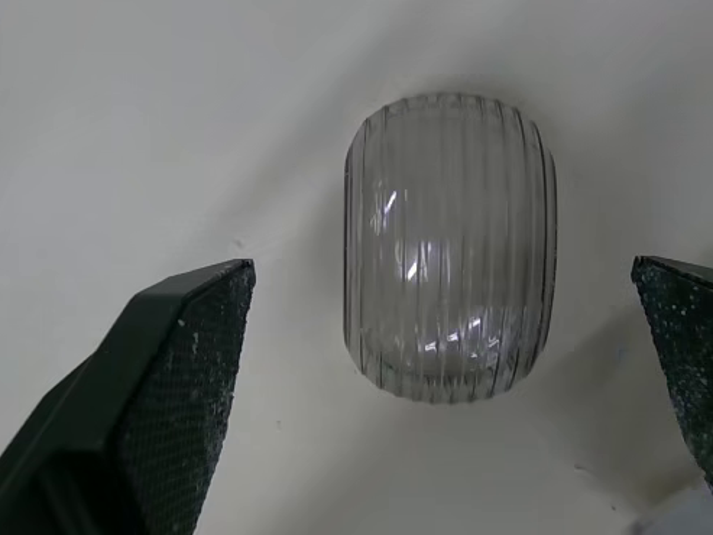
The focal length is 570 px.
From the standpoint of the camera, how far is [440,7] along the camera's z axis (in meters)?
0.12

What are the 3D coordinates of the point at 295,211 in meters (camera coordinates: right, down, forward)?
(-0.014, -0.013, 0.133)

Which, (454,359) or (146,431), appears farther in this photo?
(454,359)

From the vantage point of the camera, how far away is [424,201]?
0.10 metres

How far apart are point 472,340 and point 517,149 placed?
0.116 ft

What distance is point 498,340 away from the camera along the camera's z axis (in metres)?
0.10

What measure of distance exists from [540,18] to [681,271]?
0.07 meters

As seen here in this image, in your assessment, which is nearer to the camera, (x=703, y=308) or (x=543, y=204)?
(x=703, y=308)

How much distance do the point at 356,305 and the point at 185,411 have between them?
3.9 centimetres

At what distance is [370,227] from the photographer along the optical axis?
0.10 m

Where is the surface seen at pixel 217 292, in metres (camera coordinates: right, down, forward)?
(-0.022, 0.004, 0.091)

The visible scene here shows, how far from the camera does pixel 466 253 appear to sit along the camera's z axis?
98mm

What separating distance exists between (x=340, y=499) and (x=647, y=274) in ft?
0.26

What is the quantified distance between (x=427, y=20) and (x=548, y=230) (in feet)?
0.19

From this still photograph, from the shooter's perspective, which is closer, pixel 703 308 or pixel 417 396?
pixel 703 308

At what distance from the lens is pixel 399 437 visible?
0.12m

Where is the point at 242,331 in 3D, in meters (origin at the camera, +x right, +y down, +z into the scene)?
(-0.021, 0.012, 0.109)

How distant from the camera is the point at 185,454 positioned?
0.07 m

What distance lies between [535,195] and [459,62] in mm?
42

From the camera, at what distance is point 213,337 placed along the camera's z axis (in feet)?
0.29

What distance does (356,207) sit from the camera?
0.10 m
